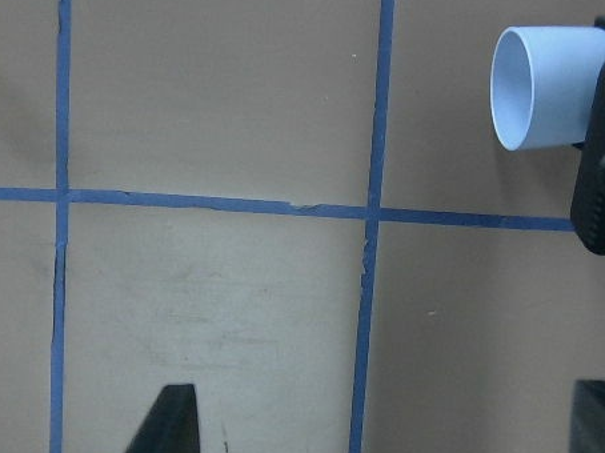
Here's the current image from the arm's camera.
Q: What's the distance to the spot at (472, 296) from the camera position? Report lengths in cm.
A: The camera is 46.8 centimetres from the spot at (472, 296).
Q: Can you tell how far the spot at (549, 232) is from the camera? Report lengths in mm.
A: Somewhere near 460 millimetres.
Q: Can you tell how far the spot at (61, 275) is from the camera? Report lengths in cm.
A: Depth: 49.3 centimetres.
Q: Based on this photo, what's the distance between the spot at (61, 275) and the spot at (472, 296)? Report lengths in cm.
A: It comes to 31.7 centimetres.
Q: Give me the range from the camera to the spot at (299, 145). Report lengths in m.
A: Depth: 0.470 metres.
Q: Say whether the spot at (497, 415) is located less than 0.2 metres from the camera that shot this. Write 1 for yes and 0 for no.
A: 0
